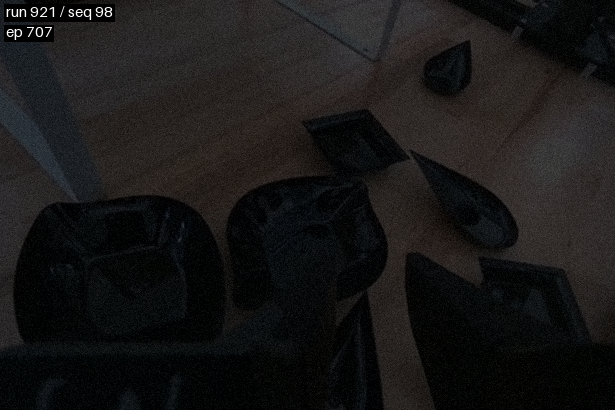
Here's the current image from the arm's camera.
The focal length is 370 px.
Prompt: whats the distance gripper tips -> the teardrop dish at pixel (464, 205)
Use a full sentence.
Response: The straight-line distance between the gripper tips and the teardrop dish at pixel (464, 205) is 177 millimetres.

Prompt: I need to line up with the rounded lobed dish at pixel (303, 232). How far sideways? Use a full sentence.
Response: Seen from the wrist camera, the rounded lobed dish at pixel (303, 232) is offset from the fingertips by 33 millimetres left.

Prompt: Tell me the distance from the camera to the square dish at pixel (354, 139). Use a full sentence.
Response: From the lens, the square dish at pixel (354, 139) is about 297 millimetres away.

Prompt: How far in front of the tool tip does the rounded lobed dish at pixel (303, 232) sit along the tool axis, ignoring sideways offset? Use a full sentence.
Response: The gripper's remaining advance to be level with the rounded lobed dish at pixel (303, 232) is 110 millimetres.

